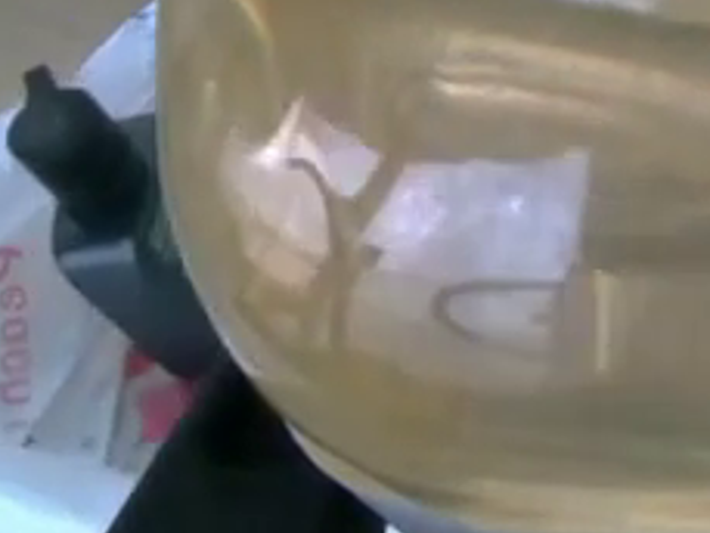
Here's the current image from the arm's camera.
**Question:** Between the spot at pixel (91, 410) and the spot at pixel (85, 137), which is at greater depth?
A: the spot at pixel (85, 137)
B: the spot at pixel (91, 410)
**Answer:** B

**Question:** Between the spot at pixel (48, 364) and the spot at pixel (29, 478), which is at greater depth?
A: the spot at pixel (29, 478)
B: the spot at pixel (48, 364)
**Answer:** B

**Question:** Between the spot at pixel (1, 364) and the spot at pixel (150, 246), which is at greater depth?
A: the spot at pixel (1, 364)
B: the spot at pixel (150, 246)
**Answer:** A

